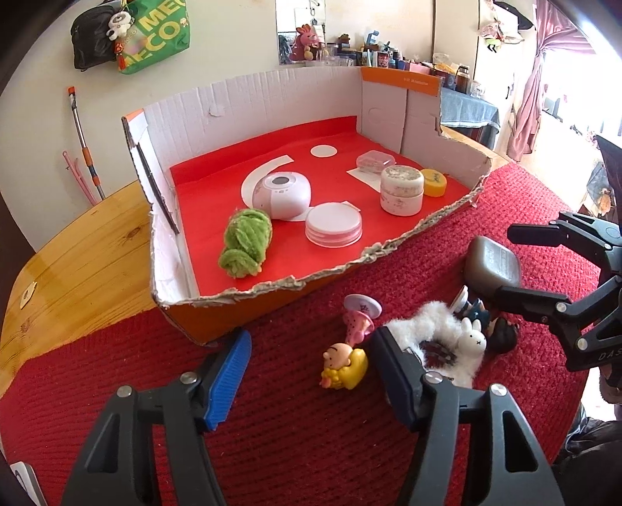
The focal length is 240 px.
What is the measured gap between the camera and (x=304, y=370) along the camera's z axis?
0.368 ft

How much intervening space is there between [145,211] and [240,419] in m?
0.24

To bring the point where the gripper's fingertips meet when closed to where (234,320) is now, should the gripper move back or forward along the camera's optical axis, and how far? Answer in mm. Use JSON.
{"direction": "back", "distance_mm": 19}

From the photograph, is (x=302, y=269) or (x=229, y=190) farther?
(x=229, y=190)

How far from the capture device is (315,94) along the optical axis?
238 mm

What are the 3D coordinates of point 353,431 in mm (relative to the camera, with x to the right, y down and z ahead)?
(19, 74, 91)

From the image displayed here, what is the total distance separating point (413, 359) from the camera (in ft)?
0.27

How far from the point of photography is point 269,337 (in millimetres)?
124

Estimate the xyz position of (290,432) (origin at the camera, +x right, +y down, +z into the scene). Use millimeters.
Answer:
(-10, 75, 92)

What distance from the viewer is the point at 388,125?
253 mm

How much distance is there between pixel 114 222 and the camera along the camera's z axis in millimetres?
218

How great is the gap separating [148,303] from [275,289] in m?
0.12

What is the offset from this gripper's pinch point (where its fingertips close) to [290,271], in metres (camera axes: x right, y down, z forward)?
(-0.012, -0.034, 0.012)

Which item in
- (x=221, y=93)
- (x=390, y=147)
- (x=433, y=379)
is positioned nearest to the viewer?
(x=433, y=379)

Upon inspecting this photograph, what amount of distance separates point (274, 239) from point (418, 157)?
204 millimetres

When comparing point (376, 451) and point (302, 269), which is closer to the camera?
point (376, 451)

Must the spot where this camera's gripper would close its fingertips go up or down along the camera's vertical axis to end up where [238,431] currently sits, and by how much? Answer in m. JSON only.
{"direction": "down", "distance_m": 0.043}

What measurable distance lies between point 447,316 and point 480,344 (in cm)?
2.5

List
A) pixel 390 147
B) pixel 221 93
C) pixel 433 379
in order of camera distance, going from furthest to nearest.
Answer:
pixel 390 147, pixel 221 93, pixel 433 379

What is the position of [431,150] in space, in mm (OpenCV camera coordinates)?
(134, -135, 218)

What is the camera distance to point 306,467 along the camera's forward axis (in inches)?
3.18

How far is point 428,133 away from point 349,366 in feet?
0.82

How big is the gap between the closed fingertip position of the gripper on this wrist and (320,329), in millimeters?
7

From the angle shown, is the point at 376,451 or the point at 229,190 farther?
the point at 229,190

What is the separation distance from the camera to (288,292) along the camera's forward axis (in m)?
0.10

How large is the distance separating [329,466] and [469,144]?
51.6cm

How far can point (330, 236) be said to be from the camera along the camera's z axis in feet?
0.49
